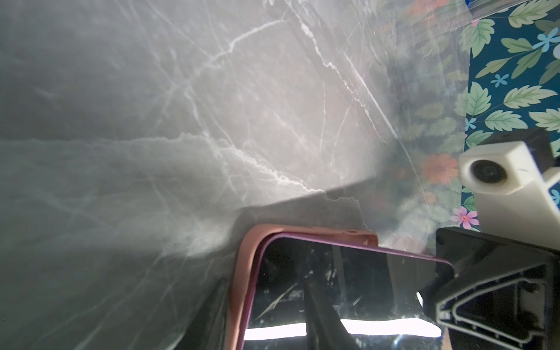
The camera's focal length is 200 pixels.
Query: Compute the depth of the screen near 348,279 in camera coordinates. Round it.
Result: 11 cm
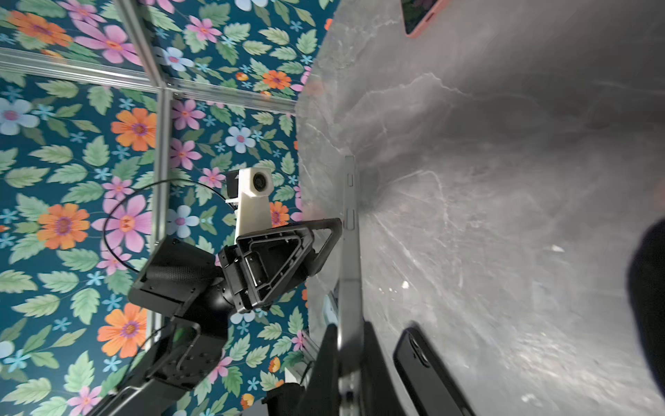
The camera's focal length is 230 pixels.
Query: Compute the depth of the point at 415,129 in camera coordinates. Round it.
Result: 29 cm
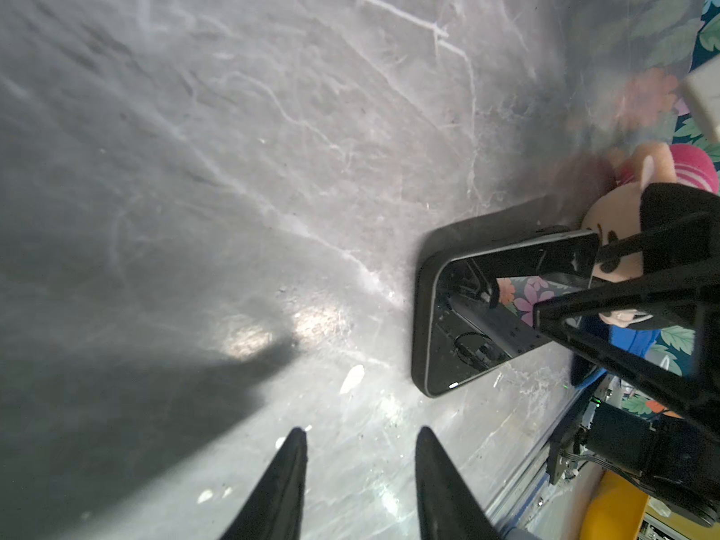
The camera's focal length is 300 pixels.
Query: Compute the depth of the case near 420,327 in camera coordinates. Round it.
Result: 15 cm
